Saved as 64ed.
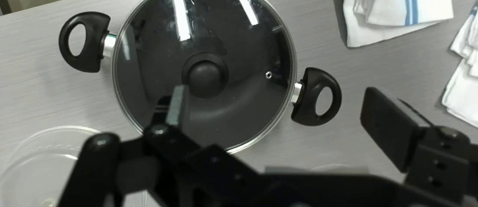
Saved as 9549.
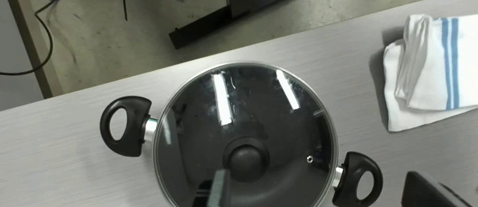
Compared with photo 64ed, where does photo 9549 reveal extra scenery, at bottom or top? Top.
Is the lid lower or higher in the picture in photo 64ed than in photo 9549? Higher.
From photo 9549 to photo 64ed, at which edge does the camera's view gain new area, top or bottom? Bottom.
